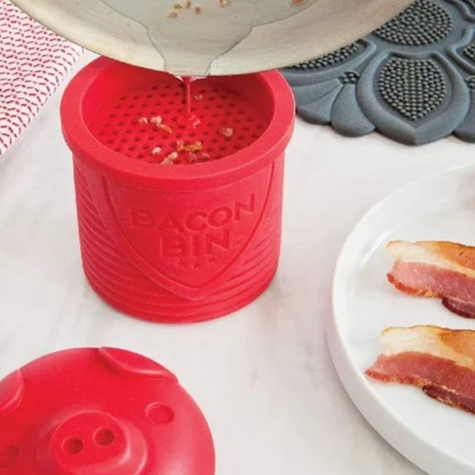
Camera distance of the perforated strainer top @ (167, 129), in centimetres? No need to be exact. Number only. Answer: 66
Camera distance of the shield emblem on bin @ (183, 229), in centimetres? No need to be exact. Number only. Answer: 63
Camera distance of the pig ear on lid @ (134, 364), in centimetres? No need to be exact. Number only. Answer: 59
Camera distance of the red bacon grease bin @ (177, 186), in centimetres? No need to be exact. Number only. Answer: 61
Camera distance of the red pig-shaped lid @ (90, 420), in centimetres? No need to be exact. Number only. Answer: 56
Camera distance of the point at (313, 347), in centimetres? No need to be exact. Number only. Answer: 66
